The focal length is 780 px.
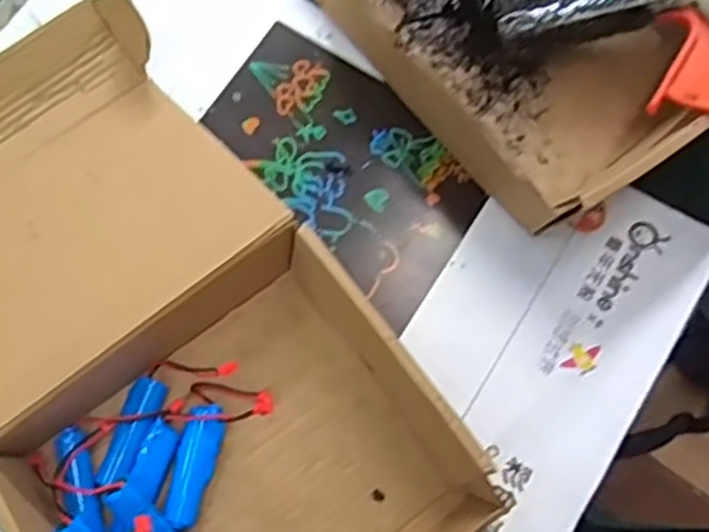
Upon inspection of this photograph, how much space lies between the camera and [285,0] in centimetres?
41.9

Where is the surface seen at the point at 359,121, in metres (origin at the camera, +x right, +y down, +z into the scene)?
(0.001, -0.075, 0.405)

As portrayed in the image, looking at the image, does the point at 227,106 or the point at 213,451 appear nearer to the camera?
the point at 213,451

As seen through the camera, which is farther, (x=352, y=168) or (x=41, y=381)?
(x=352, y=168)

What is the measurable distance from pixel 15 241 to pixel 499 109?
25.0cm

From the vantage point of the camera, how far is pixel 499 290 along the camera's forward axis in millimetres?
386

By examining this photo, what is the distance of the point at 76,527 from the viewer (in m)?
0.306

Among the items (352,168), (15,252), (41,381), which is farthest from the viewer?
(352,168)

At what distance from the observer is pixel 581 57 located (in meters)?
0.424

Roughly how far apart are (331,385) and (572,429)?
11.1 centimetres

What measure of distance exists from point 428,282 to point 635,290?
3.91 inches

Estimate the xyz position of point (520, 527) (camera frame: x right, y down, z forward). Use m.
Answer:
(0.072, 0.116, 0.352)

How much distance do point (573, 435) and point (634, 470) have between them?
458mm

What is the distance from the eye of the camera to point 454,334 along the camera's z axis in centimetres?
37.9

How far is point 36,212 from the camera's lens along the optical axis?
356 mm

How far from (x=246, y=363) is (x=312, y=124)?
0.422 feet

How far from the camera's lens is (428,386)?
316 millimetres

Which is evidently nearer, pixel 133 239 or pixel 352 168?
pixel 133 239

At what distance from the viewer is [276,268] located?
369mm

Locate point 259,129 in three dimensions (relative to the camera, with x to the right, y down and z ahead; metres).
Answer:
(-0.050, -0.070, 0.398)

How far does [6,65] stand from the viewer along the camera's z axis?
0.371 m

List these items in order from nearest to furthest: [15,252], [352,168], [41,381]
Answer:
[41,381] → [15,252] → [352,168]

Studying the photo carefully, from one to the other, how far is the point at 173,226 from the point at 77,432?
102 millimetres
